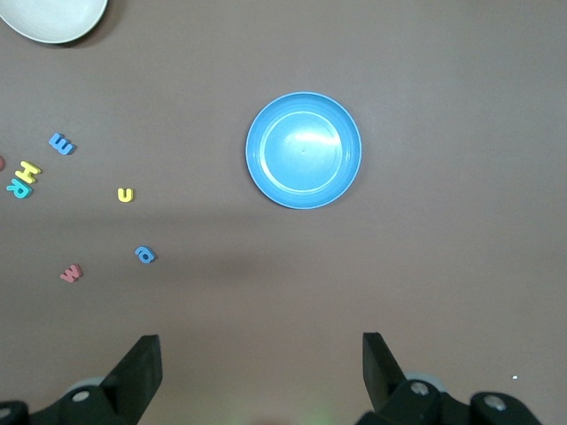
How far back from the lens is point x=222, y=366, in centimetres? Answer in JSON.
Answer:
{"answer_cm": 66.9}
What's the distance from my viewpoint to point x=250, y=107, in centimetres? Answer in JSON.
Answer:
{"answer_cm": 59.5}
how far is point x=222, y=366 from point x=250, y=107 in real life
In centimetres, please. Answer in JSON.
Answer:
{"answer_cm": 49.3}
